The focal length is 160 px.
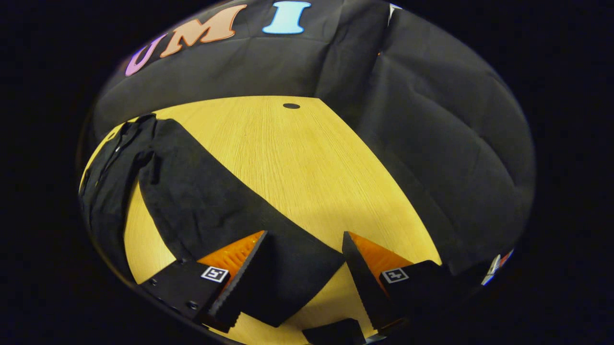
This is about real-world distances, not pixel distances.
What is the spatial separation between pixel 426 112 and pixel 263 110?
2.169ft

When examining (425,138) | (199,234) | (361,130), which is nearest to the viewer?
(199,234)

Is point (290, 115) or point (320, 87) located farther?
point (320, 87)

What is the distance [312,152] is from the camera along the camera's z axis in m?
0.279

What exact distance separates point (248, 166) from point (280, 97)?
1.661 ft

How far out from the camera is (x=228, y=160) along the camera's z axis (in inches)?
8.99

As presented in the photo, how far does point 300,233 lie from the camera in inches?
6.57

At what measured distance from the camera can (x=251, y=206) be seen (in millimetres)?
182

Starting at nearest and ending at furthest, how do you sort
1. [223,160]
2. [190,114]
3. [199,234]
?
1. [199,234]
2. [223,160]
3. [190,114]

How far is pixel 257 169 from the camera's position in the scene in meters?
0.224

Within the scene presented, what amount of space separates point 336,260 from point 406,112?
2.519 ft

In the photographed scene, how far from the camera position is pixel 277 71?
0.480m

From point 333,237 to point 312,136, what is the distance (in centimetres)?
24.2

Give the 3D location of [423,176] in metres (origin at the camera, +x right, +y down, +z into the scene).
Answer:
(0.546, -0.059, 0.564)

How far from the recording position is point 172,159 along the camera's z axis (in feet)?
0.682

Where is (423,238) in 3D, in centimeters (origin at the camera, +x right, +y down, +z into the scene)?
(18.9, 9.1, 18.1)

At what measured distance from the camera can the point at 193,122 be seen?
1.048 feet

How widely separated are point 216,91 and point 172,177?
1.835ft

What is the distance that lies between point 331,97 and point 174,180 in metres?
0.754

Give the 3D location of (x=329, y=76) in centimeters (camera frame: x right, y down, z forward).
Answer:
(11.9, -57.8, 54.8)

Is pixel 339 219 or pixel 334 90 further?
pixel 334 90

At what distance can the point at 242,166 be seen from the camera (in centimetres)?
22.4

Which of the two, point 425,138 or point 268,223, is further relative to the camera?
point 425,138
